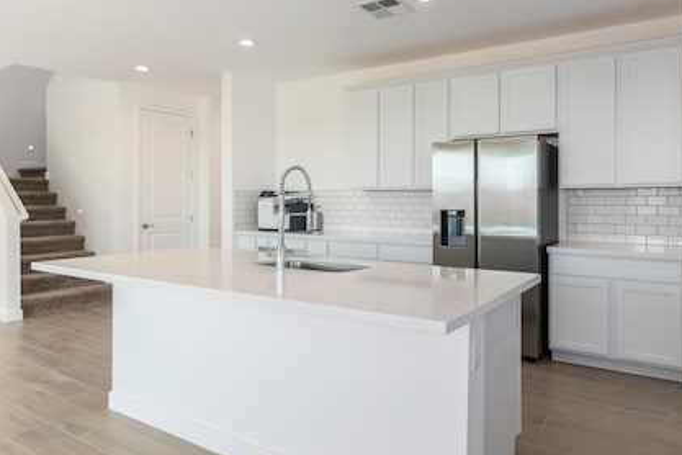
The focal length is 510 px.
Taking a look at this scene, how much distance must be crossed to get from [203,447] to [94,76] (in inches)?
183

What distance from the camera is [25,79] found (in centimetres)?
835

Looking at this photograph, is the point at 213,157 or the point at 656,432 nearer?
the point at 656,432

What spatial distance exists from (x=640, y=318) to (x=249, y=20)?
3508 millimetres

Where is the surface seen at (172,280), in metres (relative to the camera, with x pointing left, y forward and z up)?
(0.73, 2.34, -0.23)

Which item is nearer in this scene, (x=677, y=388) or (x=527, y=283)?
(x=527, y=283)

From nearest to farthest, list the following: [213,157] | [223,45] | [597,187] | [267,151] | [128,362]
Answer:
[128,362] → [597,187] → [223,45] → [267,151] → [213,157]

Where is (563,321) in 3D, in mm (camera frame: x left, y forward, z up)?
(-1640, 3650, -688)

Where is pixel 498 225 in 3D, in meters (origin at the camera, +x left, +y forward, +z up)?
(-1.18, 3.72, 0.02)

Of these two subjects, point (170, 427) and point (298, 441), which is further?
point (170, 427)

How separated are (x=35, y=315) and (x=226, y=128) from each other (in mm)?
2718

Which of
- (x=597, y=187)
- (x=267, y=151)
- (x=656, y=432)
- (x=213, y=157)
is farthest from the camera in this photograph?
(x=213, y=157)

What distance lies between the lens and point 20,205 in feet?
18.2

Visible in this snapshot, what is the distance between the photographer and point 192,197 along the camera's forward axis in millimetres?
7021

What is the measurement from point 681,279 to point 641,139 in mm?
1011

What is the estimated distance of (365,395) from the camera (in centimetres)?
208

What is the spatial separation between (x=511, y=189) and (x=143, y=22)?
303 centimetres

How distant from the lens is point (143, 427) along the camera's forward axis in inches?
115

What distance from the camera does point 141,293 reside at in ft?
9.68

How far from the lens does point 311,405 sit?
2.25 meters

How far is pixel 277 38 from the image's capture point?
13.8 feet

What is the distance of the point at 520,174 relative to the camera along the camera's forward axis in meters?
3.58

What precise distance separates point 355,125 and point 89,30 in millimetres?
2341
